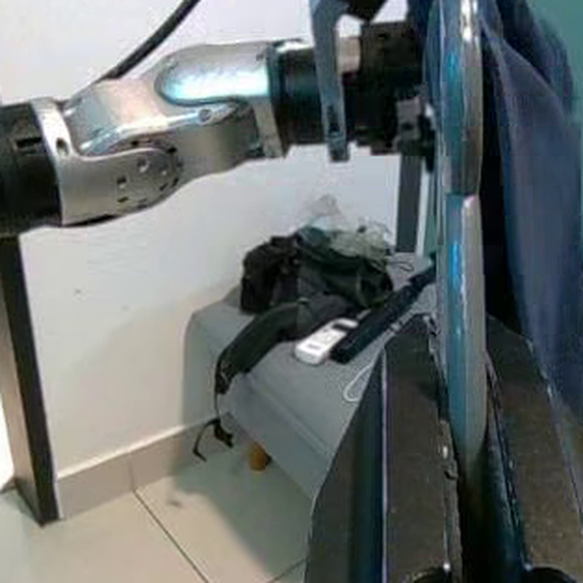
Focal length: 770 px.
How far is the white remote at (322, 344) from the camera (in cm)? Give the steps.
Real size ≈ 8.8 cm
Endpoints: (299, 359), (355, 324)
Size in pixels = √((355 - 299)² + (359 - 324)²) = 66 px
Distance from the camera = focal length × real size / size in pixels = 770 × 8.8 / 66 = 102.7 cm
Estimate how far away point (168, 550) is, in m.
1.086
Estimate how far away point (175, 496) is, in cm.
116.2
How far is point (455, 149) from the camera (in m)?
0.085
